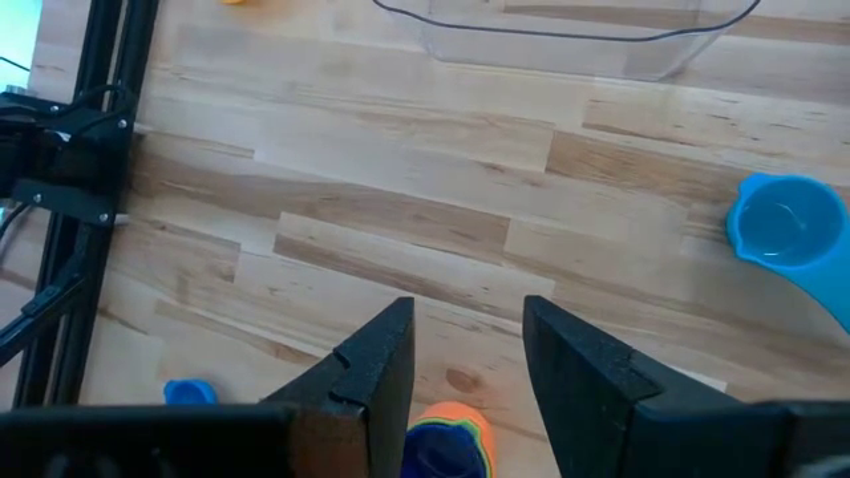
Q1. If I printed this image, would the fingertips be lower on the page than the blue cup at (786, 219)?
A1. Yes

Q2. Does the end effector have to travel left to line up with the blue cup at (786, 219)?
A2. No

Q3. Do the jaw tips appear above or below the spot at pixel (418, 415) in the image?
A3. Above

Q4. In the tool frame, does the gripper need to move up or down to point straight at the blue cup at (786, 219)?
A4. down

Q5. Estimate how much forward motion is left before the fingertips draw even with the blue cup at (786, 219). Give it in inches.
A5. 7.8

